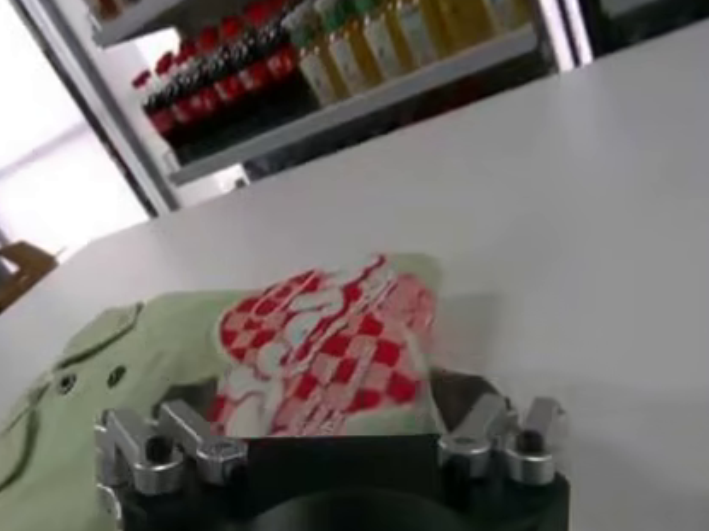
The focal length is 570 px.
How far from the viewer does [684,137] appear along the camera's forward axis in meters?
0.325

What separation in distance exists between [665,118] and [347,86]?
836mm

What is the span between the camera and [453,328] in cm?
27.9

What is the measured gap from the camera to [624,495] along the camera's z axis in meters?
0.179

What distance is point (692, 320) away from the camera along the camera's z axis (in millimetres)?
222

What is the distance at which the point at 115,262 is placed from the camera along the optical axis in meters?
0.660

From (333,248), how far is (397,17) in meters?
0.750

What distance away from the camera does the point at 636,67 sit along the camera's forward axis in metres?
0.430

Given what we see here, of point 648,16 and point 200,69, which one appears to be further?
point 200,69

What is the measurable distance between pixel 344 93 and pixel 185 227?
0.609 meters

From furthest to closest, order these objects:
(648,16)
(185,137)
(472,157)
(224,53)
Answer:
(185,137) → (224,53) → (648,16) → (472,157)

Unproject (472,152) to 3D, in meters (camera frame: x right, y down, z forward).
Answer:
(0.089, -0.086, 0.440)

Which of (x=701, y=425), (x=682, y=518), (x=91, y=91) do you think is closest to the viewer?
(x=682, y=518)

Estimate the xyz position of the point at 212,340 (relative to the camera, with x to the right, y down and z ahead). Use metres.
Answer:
(-0.086, 0.045, 0.335)

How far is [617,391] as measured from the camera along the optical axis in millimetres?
211

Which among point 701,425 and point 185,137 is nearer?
point 701,425

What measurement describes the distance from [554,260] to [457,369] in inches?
3.13

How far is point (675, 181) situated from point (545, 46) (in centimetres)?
67.7

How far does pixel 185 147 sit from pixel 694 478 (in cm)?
132.1

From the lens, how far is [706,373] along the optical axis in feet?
0.662

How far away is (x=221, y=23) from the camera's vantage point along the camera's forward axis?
1321 mm

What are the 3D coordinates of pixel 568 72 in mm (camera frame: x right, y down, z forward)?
(177, -161, 484)

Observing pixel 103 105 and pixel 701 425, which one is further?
pixel 103 105
